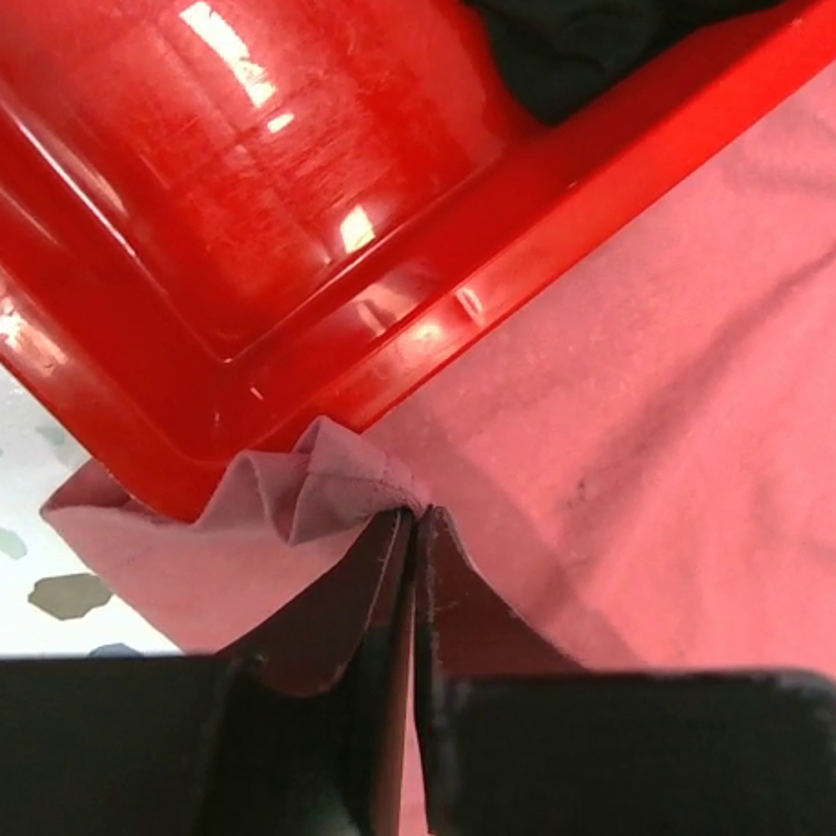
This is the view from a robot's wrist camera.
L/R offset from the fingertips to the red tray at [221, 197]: 5.6 cm to the left
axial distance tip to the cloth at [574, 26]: 12.1 cm
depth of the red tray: 19.7 cm
